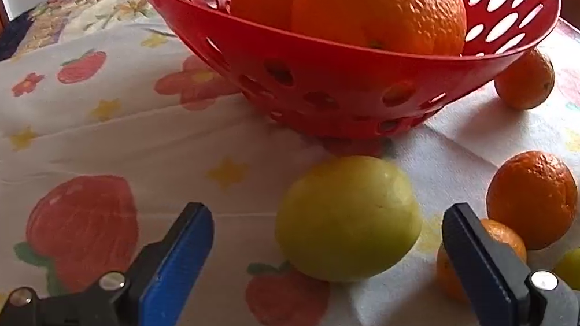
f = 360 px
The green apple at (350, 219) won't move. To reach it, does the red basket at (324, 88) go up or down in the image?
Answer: down
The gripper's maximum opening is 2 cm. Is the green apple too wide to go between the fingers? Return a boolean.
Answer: True
